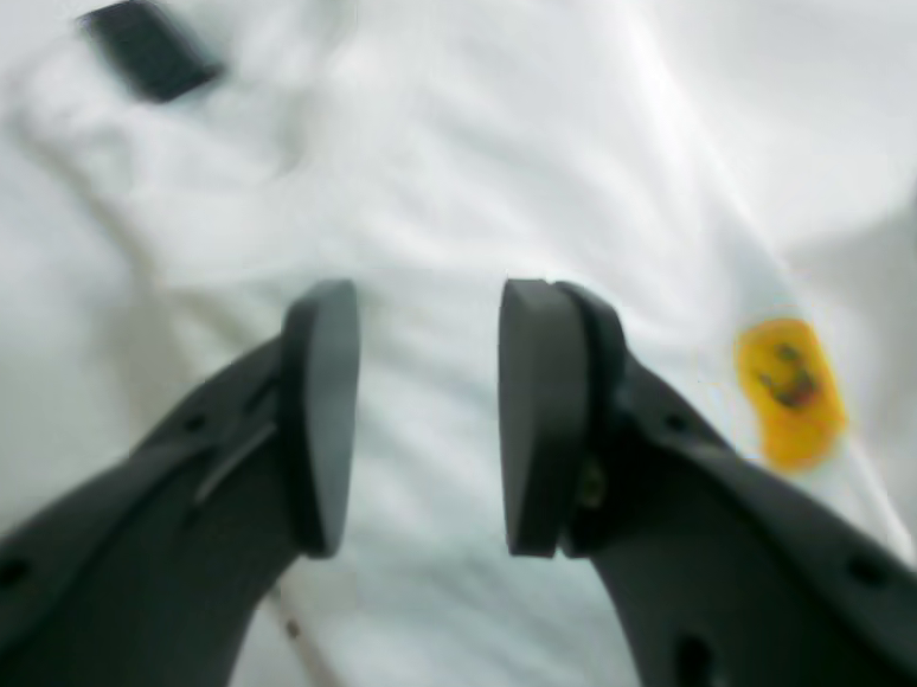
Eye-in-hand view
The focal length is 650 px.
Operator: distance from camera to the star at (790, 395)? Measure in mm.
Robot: Somewhere near 206 mm.
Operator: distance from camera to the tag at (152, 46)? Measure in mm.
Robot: Somewhere near 208 mm.
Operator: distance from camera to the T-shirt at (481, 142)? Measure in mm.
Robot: Somewhere near 208 mm.
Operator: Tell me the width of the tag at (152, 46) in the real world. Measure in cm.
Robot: Maybe 2.5 cm.
